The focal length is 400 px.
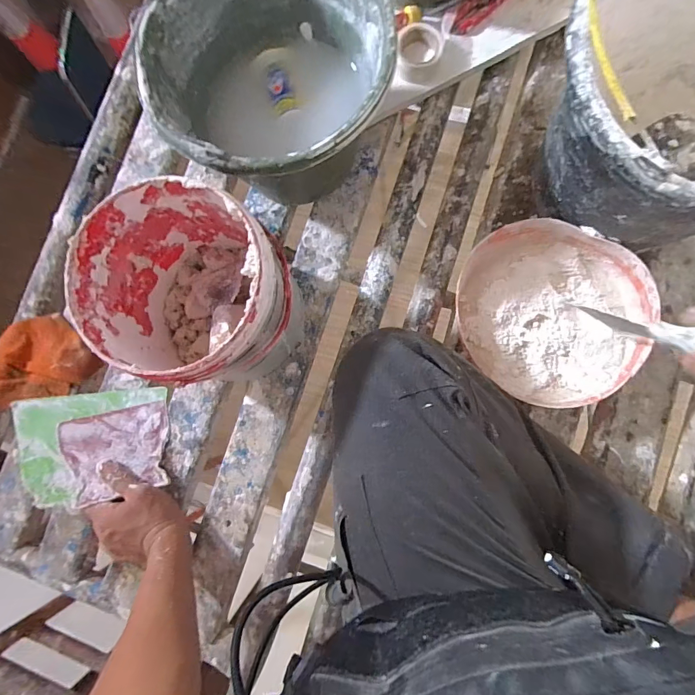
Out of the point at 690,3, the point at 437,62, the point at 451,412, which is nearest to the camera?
the point at 451,412

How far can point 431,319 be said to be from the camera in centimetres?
51.2

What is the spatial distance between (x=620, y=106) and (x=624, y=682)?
0.35m

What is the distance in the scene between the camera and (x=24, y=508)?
53.7 cm

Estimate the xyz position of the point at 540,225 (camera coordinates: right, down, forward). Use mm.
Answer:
(226, -143, 470)

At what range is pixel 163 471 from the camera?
50.5cm

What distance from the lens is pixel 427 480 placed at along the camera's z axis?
13.56 inches

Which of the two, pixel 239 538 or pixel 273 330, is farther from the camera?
pixel 239 538

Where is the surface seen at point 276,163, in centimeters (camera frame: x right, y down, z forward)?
(-6.5, -16.7, 36.5)

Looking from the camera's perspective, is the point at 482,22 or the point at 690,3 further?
the point at 482,22

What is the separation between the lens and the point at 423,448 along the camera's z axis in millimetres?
349

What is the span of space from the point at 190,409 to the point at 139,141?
1.294ft

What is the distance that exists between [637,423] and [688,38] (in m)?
0.42

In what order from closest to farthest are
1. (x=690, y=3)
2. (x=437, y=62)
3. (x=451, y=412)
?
(x=451, y=412) < (x=690, y=3) < (x=437, y=62)

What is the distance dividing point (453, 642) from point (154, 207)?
1.398ft

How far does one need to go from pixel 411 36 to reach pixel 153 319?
48.9 cm

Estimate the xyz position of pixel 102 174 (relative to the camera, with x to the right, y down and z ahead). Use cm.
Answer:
(-36.0, -25.4, 58.8)

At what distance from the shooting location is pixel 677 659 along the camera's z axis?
0.594 feet

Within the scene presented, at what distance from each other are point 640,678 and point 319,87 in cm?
57.4

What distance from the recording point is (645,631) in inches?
7.71

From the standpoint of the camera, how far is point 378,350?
37.8 centimetres

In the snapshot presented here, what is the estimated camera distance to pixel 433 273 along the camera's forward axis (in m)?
0.51

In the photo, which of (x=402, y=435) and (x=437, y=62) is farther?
(x=437, y=62)
